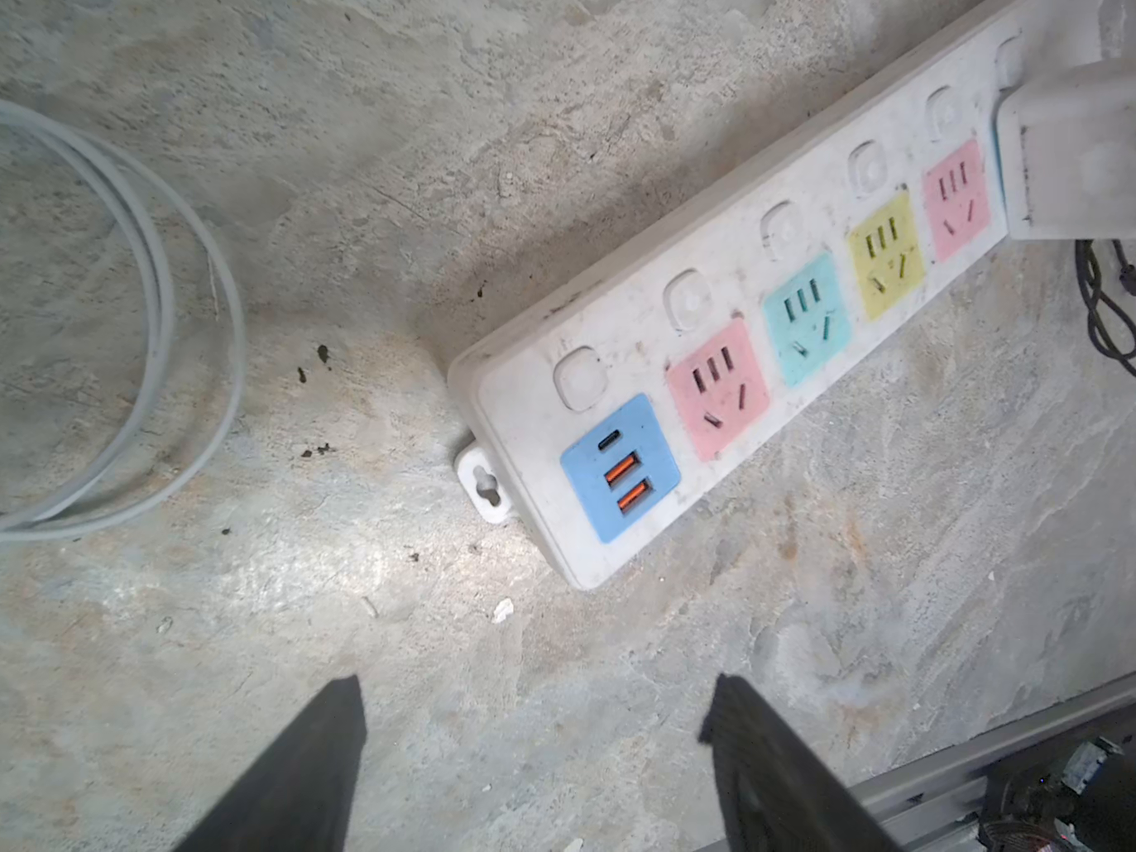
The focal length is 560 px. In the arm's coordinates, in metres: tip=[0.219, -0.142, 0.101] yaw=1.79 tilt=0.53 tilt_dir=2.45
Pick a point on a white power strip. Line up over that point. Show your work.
White power strip: at (617, 399)
Spot straight below the gripper: (423, 506)
Gap right in the picture ≈ 0.051 m
Gap up in the picture ≈ 0.034 m
Picture right, in the arm's axes = (cos(yaw), sin(yaw)) = (cos(1.79), sin(1.79)) = (-0.217, 0.976)
Picture up, in the arm's axes = (-sin(yaw), cos(yaw)) = (-0.976, -0.217)
Move = gap right × picture right + gap up × picture up = 0.051 × (-0.217, 0.976) + 0.034 × (-0.976, -0.217) = (-0.044, 0.042) m
New position = tip + move = (0.219, -0.142) + (-0.044, 0.042) = (0.175, -0.100) m
Length of the move = √((-0.044)² + 0.042²) = 0.061 m
Lined up already (within 0.02 m)? 0.061 ≥ 0.02, so no
